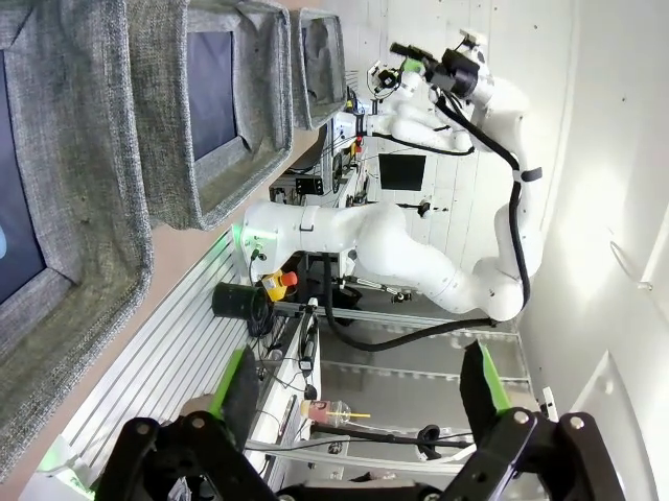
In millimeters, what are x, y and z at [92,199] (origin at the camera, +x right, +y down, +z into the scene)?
(-180, -41, 233)

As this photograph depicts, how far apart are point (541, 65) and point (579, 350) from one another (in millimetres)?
2436

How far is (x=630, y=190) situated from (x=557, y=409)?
1.787 metres

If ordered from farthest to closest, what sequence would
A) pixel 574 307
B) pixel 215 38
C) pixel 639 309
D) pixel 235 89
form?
pixel 574 307, pixel 639 309, pixel 235 89, pixel 215 38

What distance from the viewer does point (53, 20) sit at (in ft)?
0.512

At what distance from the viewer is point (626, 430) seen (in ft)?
5.317

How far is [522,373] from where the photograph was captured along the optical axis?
3024 mm

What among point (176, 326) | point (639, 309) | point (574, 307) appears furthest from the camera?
point (574, 307)

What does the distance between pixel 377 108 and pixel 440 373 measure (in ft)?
7.322

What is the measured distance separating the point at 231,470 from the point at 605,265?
280.8 centimetres

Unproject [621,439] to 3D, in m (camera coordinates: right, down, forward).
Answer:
(1.723, 1.123, 1.641)

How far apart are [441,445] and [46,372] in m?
1.480

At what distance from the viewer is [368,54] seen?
2.979 m

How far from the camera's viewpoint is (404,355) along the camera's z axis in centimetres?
336.8

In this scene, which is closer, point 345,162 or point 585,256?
point 345,162

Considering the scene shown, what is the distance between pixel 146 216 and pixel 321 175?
5.521 ft

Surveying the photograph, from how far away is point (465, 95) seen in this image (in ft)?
2.256

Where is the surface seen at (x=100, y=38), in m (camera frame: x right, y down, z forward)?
(-0.142, -0.130, 0.166)

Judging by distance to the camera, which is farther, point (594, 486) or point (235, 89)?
point (235, 89)

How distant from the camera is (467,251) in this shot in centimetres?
369.8

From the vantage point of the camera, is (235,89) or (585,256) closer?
(235,89)

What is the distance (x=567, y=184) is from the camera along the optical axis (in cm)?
290.0

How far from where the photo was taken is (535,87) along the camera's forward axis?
2834mm
